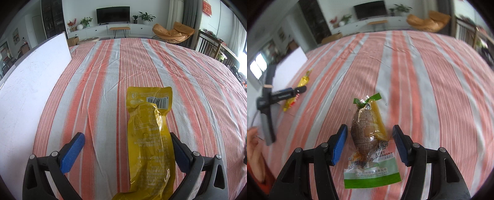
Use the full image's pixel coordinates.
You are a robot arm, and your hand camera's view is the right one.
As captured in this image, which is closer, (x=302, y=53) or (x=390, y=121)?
(x=390, y=121)

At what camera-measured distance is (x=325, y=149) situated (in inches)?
2.56

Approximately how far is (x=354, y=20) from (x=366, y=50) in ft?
9.29

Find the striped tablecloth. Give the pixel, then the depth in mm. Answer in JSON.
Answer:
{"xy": [432, 92], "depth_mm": 132}

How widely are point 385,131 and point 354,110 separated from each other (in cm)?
6.4

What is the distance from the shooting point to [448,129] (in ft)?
0.30

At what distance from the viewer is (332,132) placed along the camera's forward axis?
0.14m

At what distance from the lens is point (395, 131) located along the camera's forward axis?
98 millimetres

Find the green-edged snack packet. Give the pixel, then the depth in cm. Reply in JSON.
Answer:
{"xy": [368, 138], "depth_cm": 9.7}

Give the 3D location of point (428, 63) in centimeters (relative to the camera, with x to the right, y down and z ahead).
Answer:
(13.3, -8.7, 17.3)

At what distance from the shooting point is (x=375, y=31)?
204.1 cm

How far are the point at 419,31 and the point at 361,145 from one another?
1.716 feet

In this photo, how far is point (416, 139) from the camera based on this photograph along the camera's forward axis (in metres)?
0.10

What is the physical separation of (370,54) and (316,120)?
0.717 ft

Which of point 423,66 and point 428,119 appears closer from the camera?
point 428,119

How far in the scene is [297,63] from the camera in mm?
365

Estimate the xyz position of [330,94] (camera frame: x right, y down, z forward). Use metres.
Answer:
(-0.082, -0.016, 0.188)

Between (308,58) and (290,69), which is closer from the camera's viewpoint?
(290,69)

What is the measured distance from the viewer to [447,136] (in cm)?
8.8
